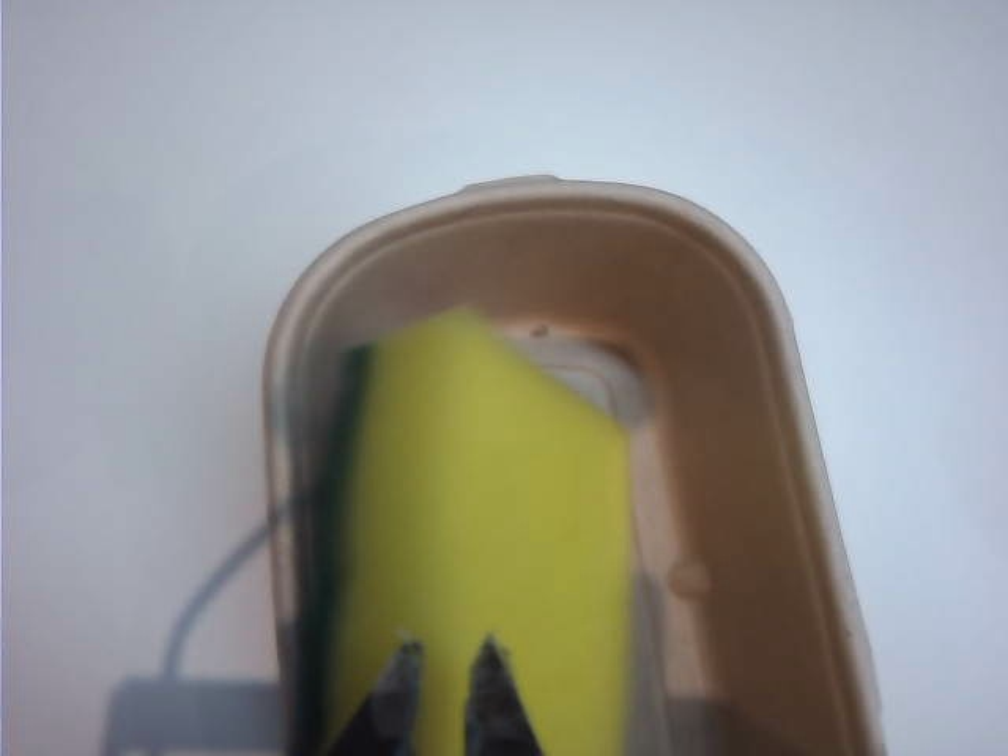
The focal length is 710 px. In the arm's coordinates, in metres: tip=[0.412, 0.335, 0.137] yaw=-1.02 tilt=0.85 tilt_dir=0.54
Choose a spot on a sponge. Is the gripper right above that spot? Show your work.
Sponge: pixel (479, 522)
Going straight down, the gripper lands at: (464, 639)
Offset right in the picture ≈ 0.001 m
Offset up in the picture ≈ 0.021 m
Picture right, in the arm's axes = (cos(yaw), sin(yaw)) = (cos(-1.02), sin(-1.02)) = (0.523, -0.852)
Picture up, in the arm's axes = (-sin(yaw), cos(yaw)) = (0.852, 0.523)
Move = offset right * picture right + offset up * picture up = 0.001 * (0.523, -0.852) + 0.021 * (0.852, 0.523) = (0.018, 0.010) m
New position = tip + move = (0.412, 0.335) + (0.018, 0.010) = (0.430, 0.345) m
Distance to move = sqrt(0.018^2 + 0.010^2) = 0.021 m
Lined up (within 0.02 m)? 0.021 >= 0.02, so no
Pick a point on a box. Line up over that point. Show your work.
Box: pixel (758, 410)
Going straight down, the gripper lands at: (464, 639)
Offset right in the picture ≈ 0.063 m
Offset up in the picture ≈ 0.048 m
Picture right, in the arm's axes = (cos(yaw), sin(yaw)) = (cos(-1.02), sin(-1.02)) = (0.523, -0.852)
Picture up, in the arm's axes = (-sin(yaw), cos(yaw)) = (0.852, 0.523)
Move = offset right * picture right + offset up * picture up = 0.063 * (0.523, -0.852) + 0.048 * (0.852, 0.523) = (0.074, -0.029) m
New position = tip + move = (0.412, 0.335) + (0.074, -0.029) = (0.486, 0.306) m
Distance to move = sqrt(0.074^2 + (-0.029)^2) = 0.079 m
Lined up before moving (within 0.02 m)? 0.079 >= 0.02, so no
